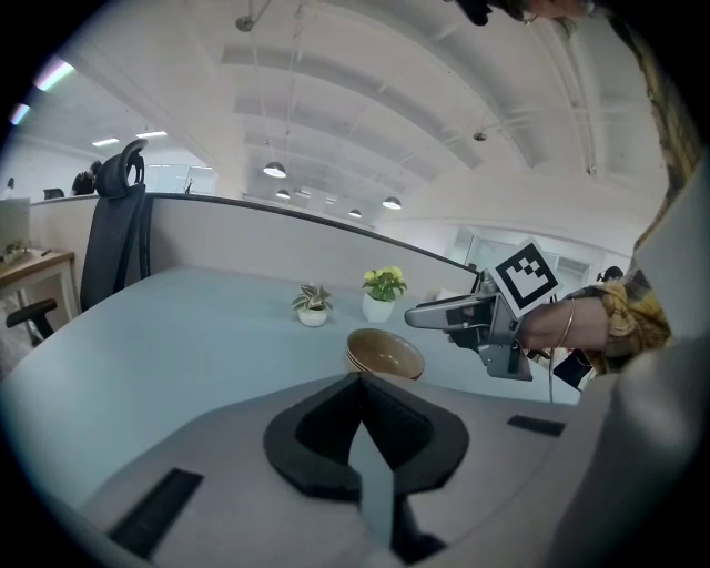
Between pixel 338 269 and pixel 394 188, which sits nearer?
pixel 338 269

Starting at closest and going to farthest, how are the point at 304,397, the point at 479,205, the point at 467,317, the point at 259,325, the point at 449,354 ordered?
the point at 304,397, the point at 467,317, the point at 259,325, the point at 449,354, the point at 479,205

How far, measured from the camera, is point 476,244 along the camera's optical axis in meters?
4.282

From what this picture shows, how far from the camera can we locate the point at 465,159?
9.453 ft

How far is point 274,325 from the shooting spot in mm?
312

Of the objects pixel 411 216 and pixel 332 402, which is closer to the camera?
pixel 332 402

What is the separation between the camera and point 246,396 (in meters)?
0.153

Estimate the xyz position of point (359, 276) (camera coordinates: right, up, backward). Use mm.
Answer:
(10, 42, -727)

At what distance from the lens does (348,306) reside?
52.0 cm

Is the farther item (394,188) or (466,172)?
(394,188)

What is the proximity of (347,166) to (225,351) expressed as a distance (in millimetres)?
5447

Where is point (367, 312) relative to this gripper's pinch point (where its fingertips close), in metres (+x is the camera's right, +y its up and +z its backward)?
(0.019, -0.017, -0.336)

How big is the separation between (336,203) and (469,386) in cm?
616.7

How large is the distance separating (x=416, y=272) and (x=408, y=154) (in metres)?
4.197

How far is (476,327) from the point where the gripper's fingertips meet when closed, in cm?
15.8

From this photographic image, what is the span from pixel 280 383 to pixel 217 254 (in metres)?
0.553

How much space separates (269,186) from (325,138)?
8.529ft

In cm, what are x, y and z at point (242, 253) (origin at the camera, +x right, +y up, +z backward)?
(-41.3, 11.8, -52.4)

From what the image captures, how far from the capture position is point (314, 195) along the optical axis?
17.257ft

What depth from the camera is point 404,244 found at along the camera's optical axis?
0.774 meters

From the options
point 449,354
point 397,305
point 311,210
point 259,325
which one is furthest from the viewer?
point 311,210

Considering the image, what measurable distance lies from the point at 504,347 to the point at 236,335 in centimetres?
39.3

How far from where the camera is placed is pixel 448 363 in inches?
13.03

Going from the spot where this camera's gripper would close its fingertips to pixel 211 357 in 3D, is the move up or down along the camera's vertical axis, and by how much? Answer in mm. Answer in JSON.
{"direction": "down", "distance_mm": 48}

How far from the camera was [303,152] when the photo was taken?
148.75 inches

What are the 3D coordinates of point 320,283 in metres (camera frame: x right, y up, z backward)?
(-0.153, 0.012, -0.668)

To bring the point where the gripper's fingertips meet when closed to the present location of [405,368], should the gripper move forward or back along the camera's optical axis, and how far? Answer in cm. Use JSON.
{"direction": "forward", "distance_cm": 13.6}
